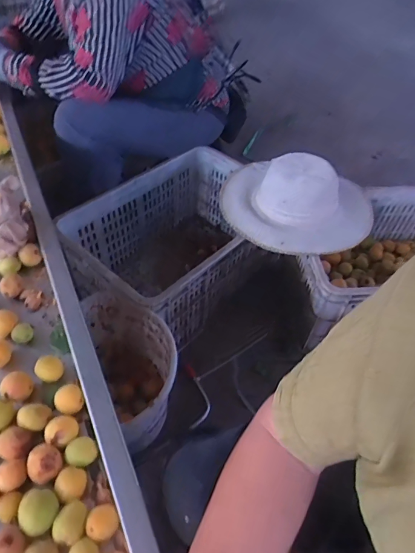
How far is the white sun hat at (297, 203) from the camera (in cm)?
97.1
